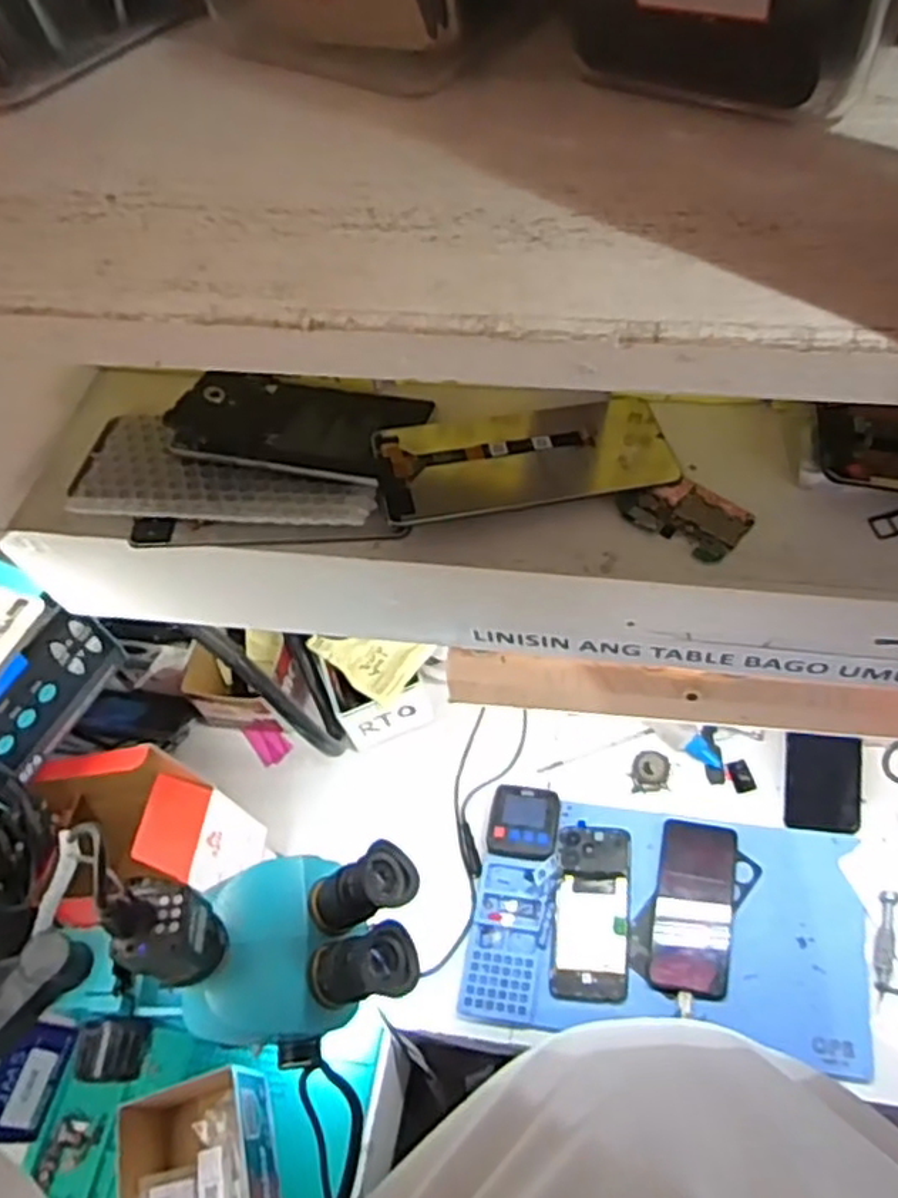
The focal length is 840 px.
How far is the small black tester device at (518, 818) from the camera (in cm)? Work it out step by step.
Edge pixels: (528, 787), (518, 859)
Real span across the line of sight ≈ 7.7 cm
Span in pixels = √((528 − 518)² + (859 − 787)²) = 73 px
Depth = focal length × real span / span in pixels = 840 × 7.7 / 73 = 88.6 cm
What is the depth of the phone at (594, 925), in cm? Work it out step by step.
Edge pixels: (596, 827), (588, 1002)
Real span across the line of sight ≈ 17.4 cm
Span in pixels = √((596 − 588)² + (1002 − 827)²) = 175 px
Depth = focal length × real span / span in pixels = 840 × 17.4 / 175 = 83.5 cm
